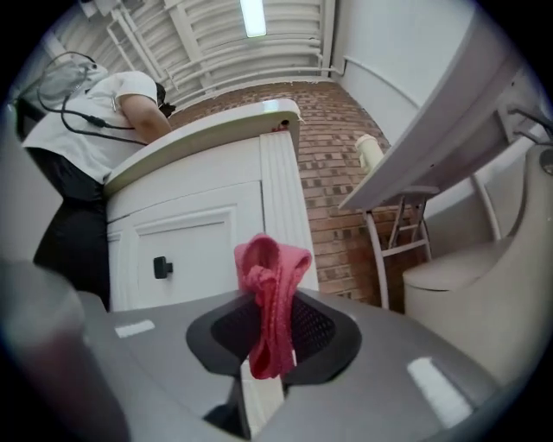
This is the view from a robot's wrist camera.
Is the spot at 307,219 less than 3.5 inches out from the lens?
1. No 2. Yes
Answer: 1
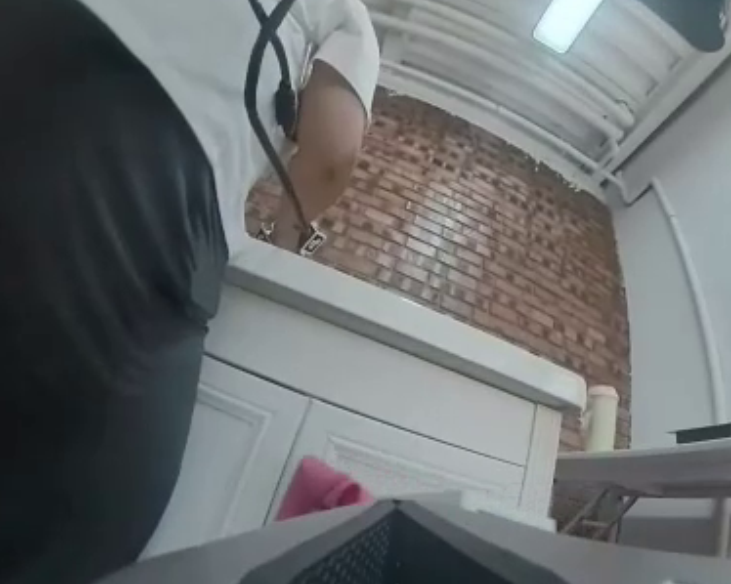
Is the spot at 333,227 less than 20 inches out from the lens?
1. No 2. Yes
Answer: 1
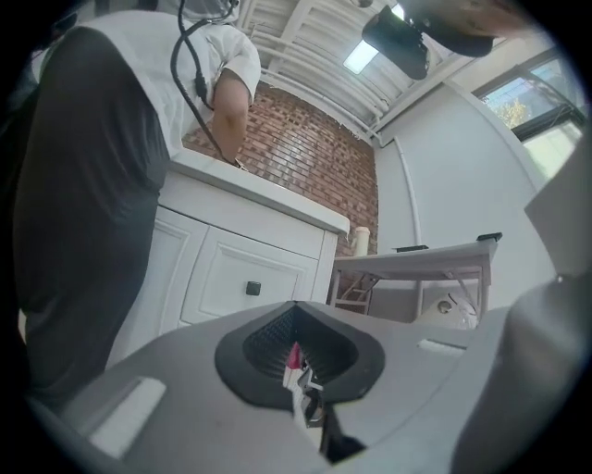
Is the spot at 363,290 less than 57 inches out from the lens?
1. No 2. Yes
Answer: 2
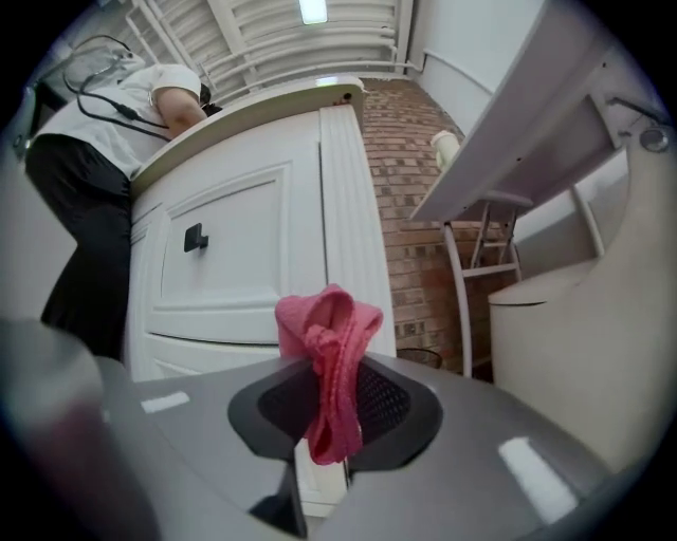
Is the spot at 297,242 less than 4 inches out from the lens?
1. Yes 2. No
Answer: 2
